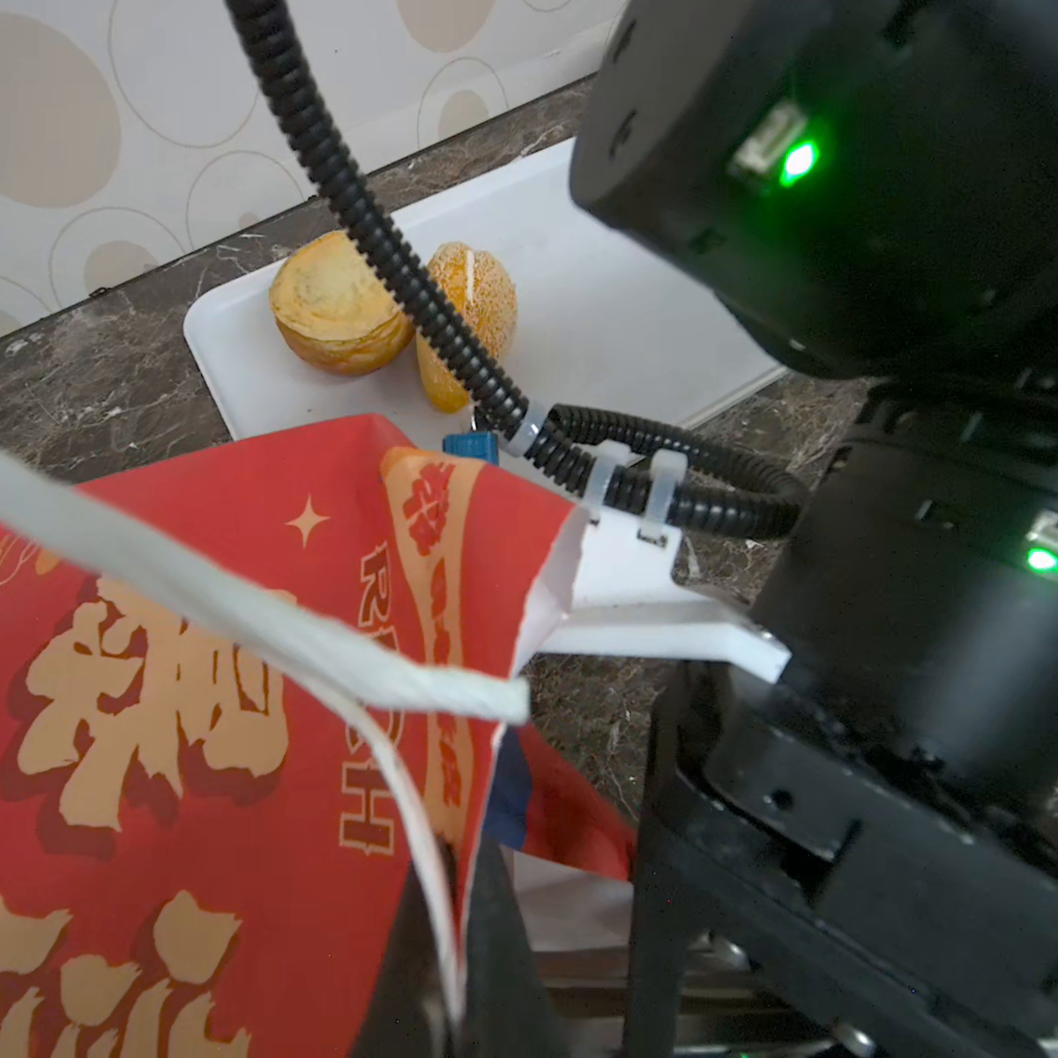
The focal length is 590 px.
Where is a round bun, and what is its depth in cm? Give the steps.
Position in the image: (347, 328)
Endpoints: (291, 255), (376, 369)
Apparent size = √((376 − 291)² + (369 − 255)²) = 142 px
Physical size ≈ 8.8 cm
Depth = focal length × physical size / apparent size = 590 × 8.8 / 142 = 36.6 cm
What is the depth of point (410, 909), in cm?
7.9
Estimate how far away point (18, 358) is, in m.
0.417
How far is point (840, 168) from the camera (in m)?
0.071
